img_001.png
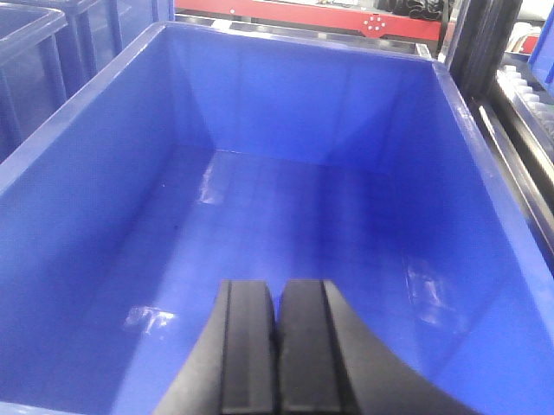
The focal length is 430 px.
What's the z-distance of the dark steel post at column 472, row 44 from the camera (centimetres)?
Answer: ~84.6 centimeters
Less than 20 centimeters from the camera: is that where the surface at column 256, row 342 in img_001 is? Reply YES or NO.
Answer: YES
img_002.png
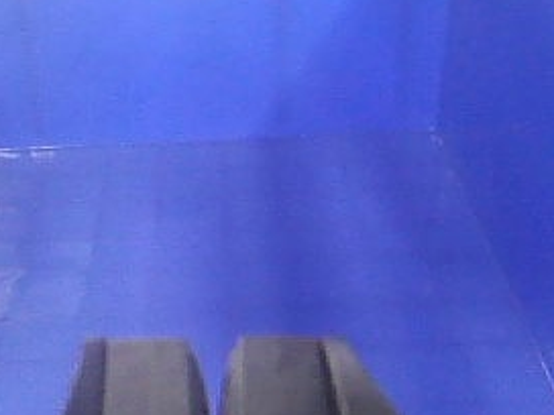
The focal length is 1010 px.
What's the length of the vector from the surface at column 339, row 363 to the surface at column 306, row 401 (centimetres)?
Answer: ~0.8 centimeters
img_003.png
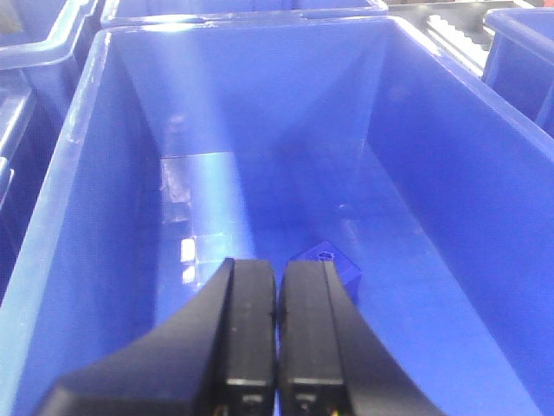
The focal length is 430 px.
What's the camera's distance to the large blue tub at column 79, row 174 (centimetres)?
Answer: ~28.7 centimeters
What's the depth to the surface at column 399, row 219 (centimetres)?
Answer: ~48.7 centimeters
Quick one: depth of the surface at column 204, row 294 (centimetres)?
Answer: ~9.8 centimeters
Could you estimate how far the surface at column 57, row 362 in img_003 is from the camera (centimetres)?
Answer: ~21.6 centimeters
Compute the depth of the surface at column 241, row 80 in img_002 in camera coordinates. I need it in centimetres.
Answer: ~53.9 centimeters
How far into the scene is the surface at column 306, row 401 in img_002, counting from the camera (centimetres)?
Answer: ~9.9 centimeters
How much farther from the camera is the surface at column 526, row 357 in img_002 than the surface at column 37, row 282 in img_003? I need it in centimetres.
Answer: 19.2 centimeters
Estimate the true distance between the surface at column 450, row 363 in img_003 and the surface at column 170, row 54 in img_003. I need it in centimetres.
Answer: ~42.4 centimeters
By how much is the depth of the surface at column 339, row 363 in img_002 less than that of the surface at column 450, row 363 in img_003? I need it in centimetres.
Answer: 24.6 centimeters
